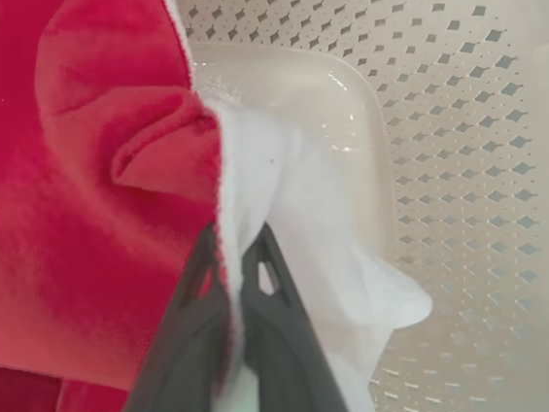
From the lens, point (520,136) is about 20.0 cm away.
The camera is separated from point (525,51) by 18.6 cm.
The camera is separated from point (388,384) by 22.5 cm.
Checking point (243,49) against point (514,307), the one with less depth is point (514,307).
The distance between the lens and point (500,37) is 19.1 cm.
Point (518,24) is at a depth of 18.3 cm.
